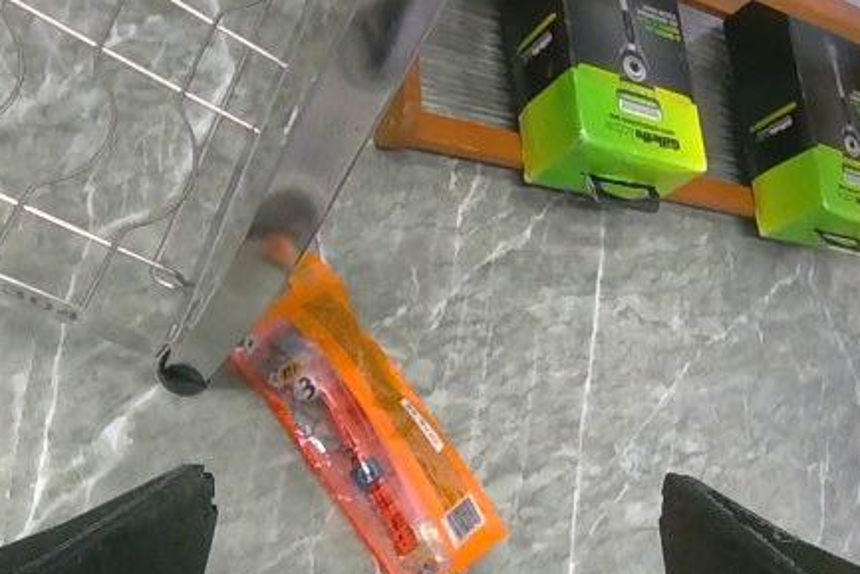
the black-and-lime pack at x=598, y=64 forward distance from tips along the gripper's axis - 13.4 in
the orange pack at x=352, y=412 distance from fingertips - 9.3 in
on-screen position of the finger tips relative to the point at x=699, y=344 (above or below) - below
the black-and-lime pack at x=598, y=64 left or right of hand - right
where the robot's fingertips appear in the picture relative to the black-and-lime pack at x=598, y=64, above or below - below
